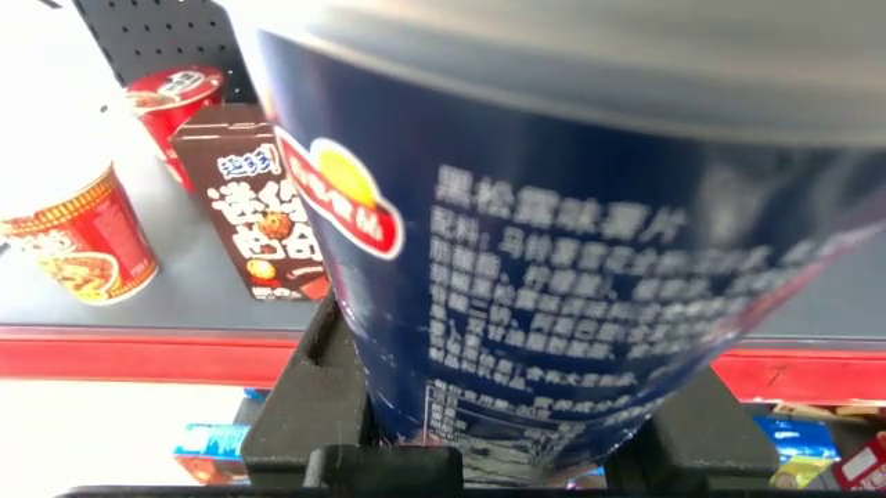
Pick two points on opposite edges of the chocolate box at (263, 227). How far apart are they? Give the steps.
True span: about 15.1 cm
Endpoints: (208, 107), (297, 299)
Span in the image = sqrt((297 - 208)^2 + (299 - 107)^2) = 212 px
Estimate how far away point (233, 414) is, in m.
0.701
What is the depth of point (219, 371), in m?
0.354
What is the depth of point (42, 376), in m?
0.367
